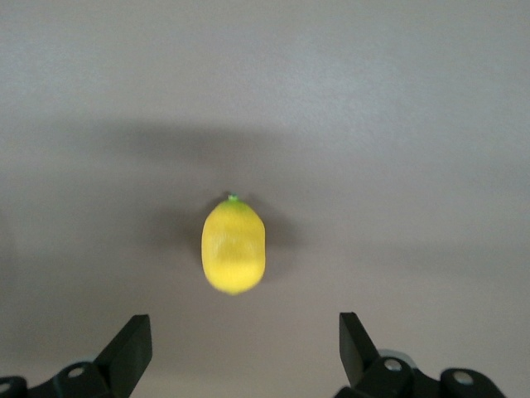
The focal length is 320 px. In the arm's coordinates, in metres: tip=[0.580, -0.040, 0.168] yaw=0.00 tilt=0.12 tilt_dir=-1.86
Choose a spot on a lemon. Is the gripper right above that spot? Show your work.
Lemon: pixel (233, 248)
Spot straight below the gripper: (258, 236)
Error right in the picture ≈ -0.021 m
Error up in the picture ≈ -0.006 m
Picture right, in the arm's axes = (cos(yaw), sin(yaw)) = (cos(0.00), sin(0.00)) = (1.000, 0.000)
Picture up, in the arm's axes = (-sin(yaw), cos(yaw)) = (0.000, 1.000)
Move = error right × picture right + error up × picture up = -0.021 × (1.000, 0.000) + (-0.006) × (0.000, 1.000) = (-0.021, -0.006) m
Goal = tip + move = (0.580, -0.040) + (-0.021, -0.006) = (0.559, -0.046) m
Distance to move = √((-0.021)² + (-0.006)²) = 0.022 m
Lined up (within 0.02 m)? 0.022 ≥ 0.02, so no
